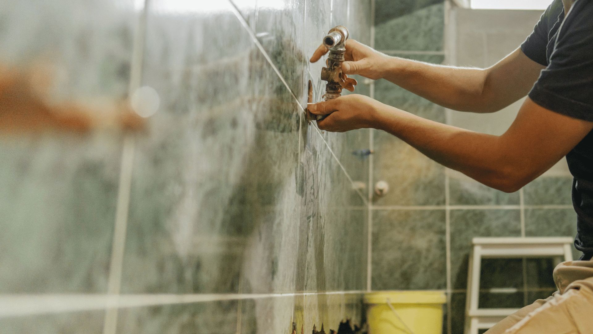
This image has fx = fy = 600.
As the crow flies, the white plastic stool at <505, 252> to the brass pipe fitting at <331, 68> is 122.4 cm.
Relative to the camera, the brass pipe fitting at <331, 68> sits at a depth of 107.6 cm.
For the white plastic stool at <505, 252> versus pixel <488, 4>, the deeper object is pixel <488, 4>.
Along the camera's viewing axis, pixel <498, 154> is 96.6 cm out.
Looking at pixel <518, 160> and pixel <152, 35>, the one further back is pixel <518, 160>.
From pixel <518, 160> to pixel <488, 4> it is 161.0 cm.
